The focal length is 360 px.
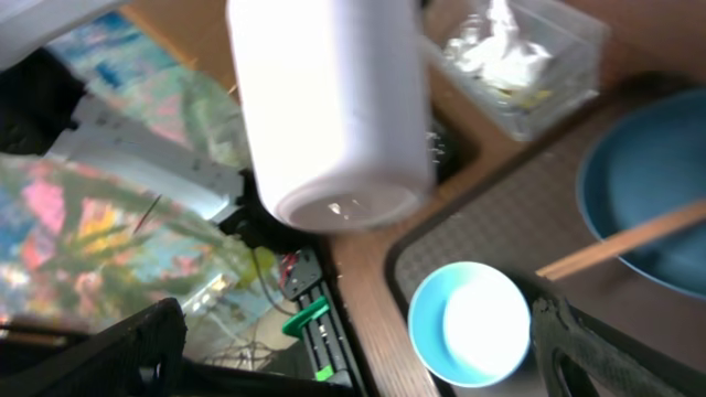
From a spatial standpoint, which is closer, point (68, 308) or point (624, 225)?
point (624, 225)

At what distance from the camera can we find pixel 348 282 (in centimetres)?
51.5

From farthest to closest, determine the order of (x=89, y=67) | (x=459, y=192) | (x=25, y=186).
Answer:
(x=25, y=186)
(x=89, y=67)
(x=459, y=192)

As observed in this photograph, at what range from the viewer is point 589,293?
34.8cm

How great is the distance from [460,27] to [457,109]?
0.18 m

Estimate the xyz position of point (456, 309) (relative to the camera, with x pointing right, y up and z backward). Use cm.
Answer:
(12.2, -12.9, -40.8)

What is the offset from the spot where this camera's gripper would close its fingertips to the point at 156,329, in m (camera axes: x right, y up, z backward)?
(-0.045, 0.004, 0.013)

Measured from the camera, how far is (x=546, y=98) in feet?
1.34

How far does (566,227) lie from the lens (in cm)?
38.7

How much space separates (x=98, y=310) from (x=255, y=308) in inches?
24.56

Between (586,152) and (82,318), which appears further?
(82,318)

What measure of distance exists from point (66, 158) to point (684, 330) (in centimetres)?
58.0

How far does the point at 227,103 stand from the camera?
1.01 m

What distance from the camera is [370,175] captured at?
0.12m

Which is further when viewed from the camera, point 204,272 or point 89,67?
point 204,272

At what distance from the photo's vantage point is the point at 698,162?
13.56 inches

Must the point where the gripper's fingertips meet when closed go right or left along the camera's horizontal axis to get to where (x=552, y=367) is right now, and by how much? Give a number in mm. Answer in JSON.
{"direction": "right", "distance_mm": 49}

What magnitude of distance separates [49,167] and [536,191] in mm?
1207

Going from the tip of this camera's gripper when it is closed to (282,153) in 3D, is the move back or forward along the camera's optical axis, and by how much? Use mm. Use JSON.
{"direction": "forward", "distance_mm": 24}

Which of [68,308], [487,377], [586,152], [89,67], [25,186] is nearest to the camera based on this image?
[487,377]

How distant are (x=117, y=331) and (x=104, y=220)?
4.291 feet

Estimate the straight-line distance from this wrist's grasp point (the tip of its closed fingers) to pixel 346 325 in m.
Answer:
0.41

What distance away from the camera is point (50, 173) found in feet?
3.29

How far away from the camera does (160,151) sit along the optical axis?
0.40 meters

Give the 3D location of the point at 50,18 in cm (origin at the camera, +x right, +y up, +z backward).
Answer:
(-21.2, 12.6, -25.1)

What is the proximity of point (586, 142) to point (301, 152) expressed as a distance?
0.42 meters

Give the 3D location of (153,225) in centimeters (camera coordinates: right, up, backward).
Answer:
(-67.2, -9.9, -122.3)
